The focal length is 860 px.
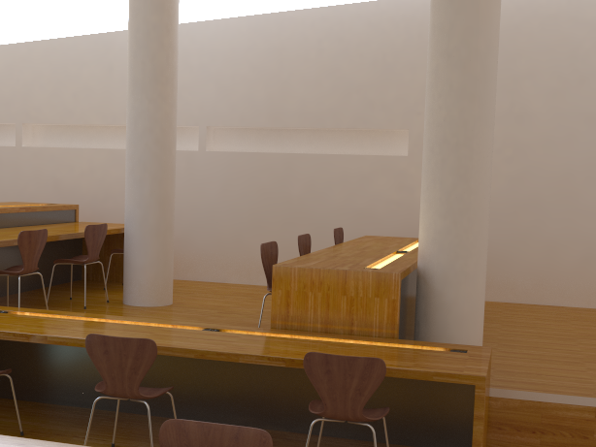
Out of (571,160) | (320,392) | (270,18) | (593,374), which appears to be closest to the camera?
(320,392)

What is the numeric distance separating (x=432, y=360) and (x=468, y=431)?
2.27 feet

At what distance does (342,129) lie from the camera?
29.1 feet

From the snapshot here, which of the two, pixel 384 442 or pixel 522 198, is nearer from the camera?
pixel 384 442

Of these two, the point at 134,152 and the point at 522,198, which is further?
the point at 522,198

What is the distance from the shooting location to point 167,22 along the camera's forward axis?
23.5 feet

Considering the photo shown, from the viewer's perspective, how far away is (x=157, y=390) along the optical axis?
4439 mm

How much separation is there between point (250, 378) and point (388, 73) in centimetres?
435

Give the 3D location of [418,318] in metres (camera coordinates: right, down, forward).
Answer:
(0.76, 0.60, 5.42)

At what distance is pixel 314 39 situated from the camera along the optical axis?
8.71m

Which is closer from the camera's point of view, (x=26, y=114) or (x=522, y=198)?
(x=522, y=198)

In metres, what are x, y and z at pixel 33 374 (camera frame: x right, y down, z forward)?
(-1.71, 0.98, 5.48)

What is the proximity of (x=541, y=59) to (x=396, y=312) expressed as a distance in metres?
4.20

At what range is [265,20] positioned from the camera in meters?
8.83

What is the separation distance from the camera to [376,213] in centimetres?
863

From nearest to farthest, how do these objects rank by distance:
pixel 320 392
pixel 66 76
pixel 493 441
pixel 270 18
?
pixel 320 392, pixel 493 441, pixel 270 18, pixel 66 76

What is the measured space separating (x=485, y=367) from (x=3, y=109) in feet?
23.5

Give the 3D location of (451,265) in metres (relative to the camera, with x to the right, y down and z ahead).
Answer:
(0.93, 0.25, 5.26)

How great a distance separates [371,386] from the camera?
3954 millimetres

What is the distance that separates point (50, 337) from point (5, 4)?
20.6 ft

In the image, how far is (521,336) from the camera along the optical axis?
21.2 ft

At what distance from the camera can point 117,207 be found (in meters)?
9.33

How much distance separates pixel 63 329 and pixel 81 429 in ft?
2.03
